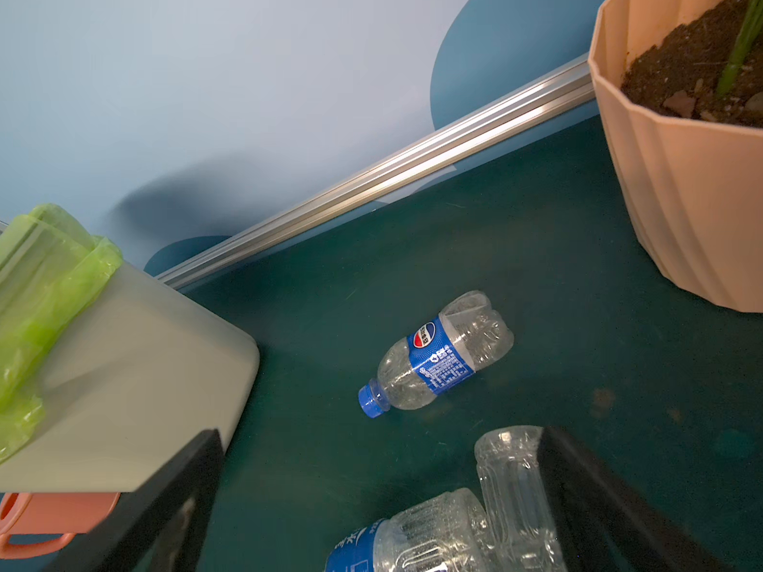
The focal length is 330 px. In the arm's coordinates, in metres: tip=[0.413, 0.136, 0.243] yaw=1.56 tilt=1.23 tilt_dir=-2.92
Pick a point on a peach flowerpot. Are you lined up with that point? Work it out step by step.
Peach flowerpot: at (727, 190)
Spot straight below the gripper: (513, 497)
Error right in the image: about 0.143 m
Error up in the image: about 0.093 m
Image right, in the arm's axes = (cos(yaw), sin(yaw)) = (cos(1.56), sin(1.56)) = (0.011, 1.000)
Image up, in the arm's axes = (-sin(yaw), cos(yaw)) = (-1.000, 0.011)
Move = error right * image right + error up * image up = 0.143 * (0.011, 1.000) + 0.093 * (-1.000, 0.011) = (-0.091, 0.144) m
New position = tip + move = (0.413, 0.136) + (-0.091, 0.144) = (0.322, 0.280) m
Distance to move = sqrt((-0.091)^2 + 0.144^2) = 0.170 m
Lined up (within 0.02 m)? 0.170 >= 0.02, so no
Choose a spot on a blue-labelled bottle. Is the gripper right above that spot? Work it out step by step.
Blue-labelled bottle: at (466, 337)
Spot straight below the gripper: (513, 497)
Error right in the image: about -0.009 m
Error up in the image: about 0.108 m
Image right, in the arm's axes = (cos(yaw), sin(yaw)) = (cos(1.56), sin(1.56)) = (0.011, 1.000)
Image up, in the arm's axes = (-sin(yaw), cos(yaw)) = (-1.000, 0.011)
Move = error right * image right + error up * image up = -0.009 * (0.011, 1.000) + 0.108 * (-1.000, 0.011) = (-0.108, -0.008) m
New position = tip + move = (0.413, 0.136) + (-0.108, -0.008) = (0.305, 0.128) m
Distance to move = sqrt((-0.108)^2 + (-0.008)^2) = 0.108 m
Lined up (within 0.02 m)? 0.108 >= 0.02, so no
